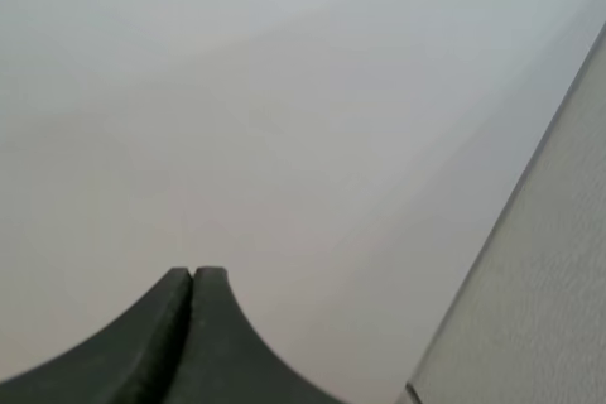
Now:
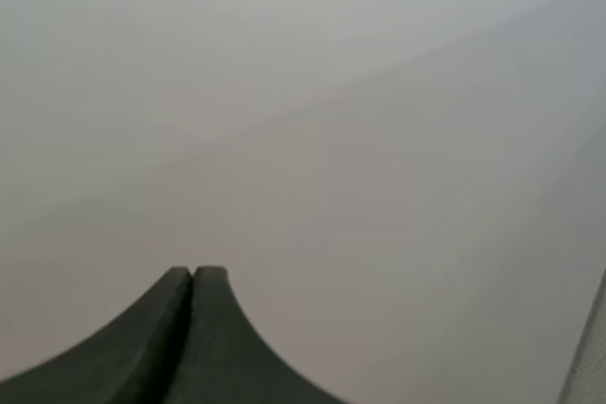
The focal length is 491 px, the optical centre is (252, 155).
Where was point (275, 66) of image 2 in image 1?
[156, 15]
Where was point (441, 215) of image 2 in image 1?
[343, 175]
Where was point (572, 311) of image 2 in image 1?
[460, 256]
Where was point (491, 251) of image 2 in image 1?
[391, 208]
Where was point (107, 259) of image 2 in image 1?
out of view
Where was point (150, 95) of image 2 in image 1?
out of view
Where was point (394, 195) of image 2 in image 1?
[295, 157]
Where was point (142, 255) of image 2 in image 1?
[13, 228]
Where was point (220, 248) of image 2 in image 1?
[103, 217]
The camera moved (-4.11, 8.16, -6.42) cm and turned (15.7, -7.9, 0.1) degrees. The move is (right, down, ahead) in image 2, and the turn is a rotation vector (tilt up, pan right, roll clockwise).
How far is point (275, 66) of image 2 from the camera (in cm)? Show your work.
In image 1: (156, 15)
Lens distortion: small
Without the rotation = (156, 15) rotated by (-15.7, 7.9, -0.1) degrees = (227, 155)
Parallax in y = 155 − 66 = 89 px
Pixels from centre = 155 − 155 = 0 px
Depth = (focal length × move down − pixels from centre × move ahead) / parallax = (491 × 8.16 − 0 × (-6.42)) / 89 = (4006.56 − 0) / 89 = 4006.56 / 89 = 45.0 cm
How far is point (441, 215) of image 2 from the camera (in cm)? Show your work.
In image 1: (343, 175)
Lens distortion: small
Without the rotation = (343, 175) rotated by (-15.7, 7.9, -0.1) degrees = (423, 318)
Parallax in y = 318 − 215 = 103 px
Pixels from centre = 318 − 155 = 163 px
Depth = (focal length × move down − pixels from centre × move ahead) / parallax = (491 × 8.16 − 163 × (-6.42)) / 103 = (4006.56 − (-1046.46)) / 103 = 5053.02 / 103 = 49.1 cm
